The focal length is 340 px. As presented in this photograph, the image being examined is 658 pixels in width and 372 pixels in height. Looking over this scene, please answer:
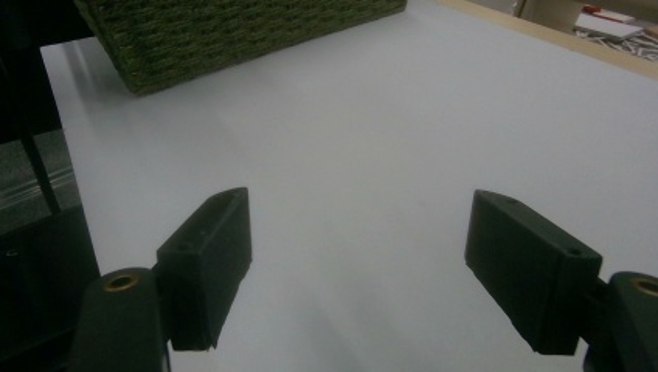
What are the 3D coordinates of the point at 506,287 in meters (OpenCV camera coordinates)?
(0.042, 0.024, 0.079)

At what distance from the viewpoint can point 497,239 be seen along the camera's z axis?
83mm

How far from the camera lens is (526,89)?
0.33m

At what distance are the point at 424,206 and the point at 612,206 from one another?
12.7 centimetres

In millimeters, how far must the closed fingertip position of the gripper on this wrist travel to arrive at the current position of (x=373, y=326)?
95

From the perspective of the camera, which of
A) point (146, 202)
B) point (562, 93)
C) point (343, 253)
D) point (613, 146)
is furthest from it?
point (562, 93)

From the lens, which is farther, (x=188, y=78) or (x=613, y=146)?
(x=188, y=78)

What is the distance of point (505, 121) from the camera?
295 mm

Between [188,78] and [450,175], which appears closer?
[450,175]

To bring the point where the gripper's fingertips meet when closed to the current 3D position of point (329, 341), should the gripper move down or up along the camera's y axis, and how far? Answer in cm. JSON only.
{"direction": "down", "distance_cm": 7.4}

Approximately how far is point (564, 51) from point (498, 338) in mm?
362

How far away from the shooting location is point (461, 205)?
0.762 ft

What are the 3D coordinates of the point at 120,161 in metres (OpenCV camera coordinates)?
(-0.168, -0.019, 0.270)

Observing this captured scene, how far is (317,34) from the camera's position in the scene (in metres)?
0.42

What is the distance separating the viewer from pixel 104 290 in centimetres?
6.0

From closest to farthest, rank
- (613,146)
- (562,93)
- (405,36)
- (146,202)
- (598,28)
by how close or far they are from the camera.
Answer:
(146,202), (613,146), (562,93), (405,36), (598,28)

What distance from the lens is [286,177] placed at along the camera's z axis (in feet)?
0.83

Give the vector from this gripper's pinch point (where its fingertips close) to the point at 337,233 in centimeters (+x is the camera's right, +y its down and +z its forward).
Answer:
(-0.3, 2.4, 10.6)

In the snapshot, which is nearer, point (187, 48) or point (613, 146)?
point (613, 146)

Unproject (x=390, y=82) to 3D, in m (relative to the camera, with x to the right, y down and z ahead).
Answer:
(0.063, -0.105, 0.344)

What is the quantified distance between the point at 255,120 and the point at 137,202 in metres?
0.12

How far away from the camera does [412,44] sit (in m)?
0.40

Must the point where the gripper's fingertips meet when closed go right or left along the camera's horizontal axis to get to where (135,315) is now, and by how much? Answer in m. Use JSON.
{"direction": "left", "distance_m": 0.040}

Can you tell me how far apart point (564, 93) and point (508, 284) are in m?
0.33

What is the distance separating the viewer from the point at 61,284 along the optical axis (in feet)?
0.69

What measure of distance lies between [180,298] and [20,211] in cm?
139.7

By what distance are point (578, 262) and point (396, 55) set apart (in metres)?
0.36
